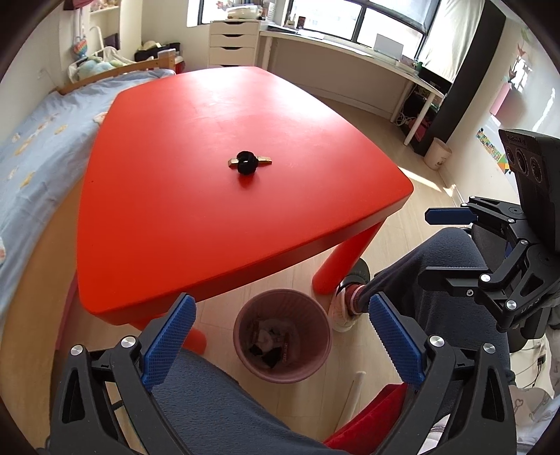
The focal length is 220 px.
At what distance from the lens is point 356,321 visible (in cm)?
66.2

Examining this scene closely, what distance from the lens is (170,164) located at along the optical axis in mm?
258

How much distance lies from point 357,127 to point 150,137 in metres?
1.62

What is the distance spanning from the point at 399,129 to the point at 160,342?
7.566ft

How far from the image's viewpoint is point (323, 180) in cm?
28.4

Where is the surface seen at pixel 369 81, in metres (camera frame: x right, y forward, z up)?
(0.807, 1.502, 1.455)

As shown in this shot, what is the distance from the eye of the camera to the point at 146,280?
0.17 m

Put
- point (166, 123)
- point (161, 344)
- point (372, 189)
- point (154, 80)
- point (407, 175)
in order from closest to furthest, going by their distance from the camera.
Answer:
point (161, 344) < point (372, 189) < point (166, 123) < point (154, 80) < point (407, 175)

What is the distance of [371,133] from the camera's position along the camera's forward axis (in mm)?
1480

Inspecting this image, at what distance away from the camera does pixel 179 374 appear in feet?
0.48

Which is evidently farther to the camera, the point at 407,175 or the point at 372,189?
the point at 407,175

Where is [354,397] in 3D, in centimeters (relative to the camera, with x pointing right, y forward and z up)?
(22.2, 50.1, -49.7)

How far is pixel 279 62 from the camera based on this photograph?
58.37 inches

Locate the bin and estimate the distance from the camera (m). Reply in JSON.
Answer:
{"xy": [281, 336], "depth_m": 0.577}

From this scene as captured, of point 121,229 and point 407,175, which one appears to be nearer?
point 121,229

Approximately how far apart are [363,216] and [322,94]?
78.96 inches

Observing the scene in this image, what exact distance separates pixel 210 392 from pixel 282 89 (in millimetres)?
633

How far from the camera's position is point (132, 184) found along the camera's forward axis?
229 mm
